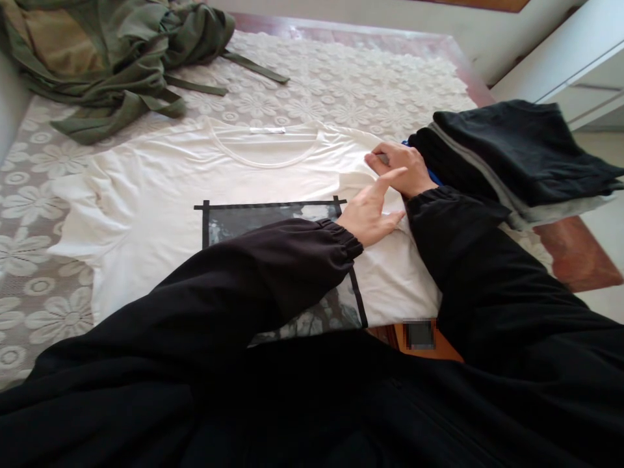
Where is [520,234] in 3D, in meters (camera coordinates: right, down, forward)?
(0.388, 0.001, 0.385)

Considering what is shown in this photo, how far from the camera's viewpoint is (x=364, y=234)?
25.7 cm

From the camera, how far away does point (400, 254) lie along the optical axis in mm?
327

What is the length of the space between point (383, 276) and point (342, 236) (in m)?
0.13

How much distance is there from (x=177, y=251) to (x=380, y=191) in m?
0.30

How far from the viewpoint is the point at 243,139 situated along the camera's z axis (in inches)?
14.43

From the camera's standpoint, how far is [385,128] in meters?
0.43

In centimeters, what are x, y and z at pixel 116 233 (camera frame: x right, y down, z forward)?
(-26.9, -0.1, 27.5)

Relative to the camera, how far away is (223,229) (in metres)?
0.30

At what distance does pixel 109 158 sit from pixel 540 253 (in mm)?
767

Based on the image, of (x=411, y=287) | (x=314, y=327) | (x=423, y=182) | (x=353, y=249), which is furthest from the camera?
(x=423, y=182)

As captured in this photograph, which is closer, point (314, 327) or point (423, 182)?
point (314, 327)

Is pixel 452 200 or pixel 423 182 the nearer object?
pixel 452 200

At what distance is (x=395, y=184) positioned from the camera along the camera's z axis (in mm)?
341

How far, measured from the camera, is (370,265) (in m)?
0.31

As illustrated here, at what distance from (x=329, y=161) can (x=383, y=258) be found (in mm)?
251

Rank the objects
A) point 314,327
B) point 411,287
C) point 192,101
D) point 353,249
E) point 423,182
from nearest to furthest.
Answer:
point 353,249
point 314,327
point 411,287
point 423,182
point 192,101

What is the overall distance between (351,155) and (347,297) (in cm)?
33.4

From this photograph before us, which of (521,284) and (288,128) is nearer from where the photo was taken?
(521,284)

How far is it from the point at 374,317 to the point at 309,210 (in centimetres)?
23.3

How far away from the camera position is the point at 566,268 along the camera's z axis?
388 mm

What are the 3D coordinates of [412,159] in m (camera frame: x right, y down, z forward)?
(0.163, -0.161, 0.333)

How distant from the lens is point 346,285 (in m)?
0.30
